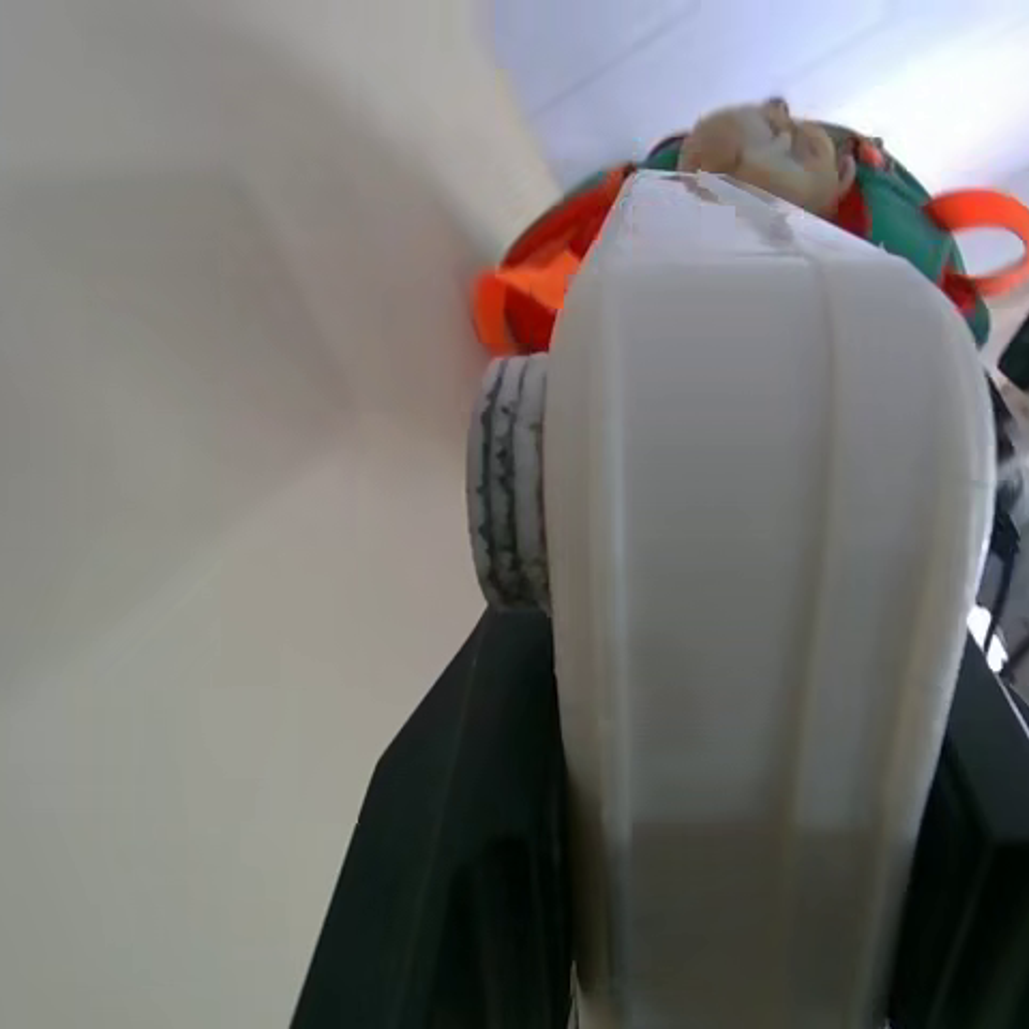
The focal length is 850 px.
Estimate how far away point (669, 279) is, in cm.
6.1
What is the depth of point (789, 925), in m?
0.06
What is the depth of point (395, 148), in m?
0.39
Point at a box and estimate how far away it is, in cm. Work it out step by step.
Position in the image: (762, 539)
Edges: (552, 601), (972, 601)
Size in the image = 972 − 552 = 420 px
Real size ≈ 2.9 cm
Depth = focal length × real size ÷ size in the image = 850 × 2.9 ÷ 420 = 5.9 cm
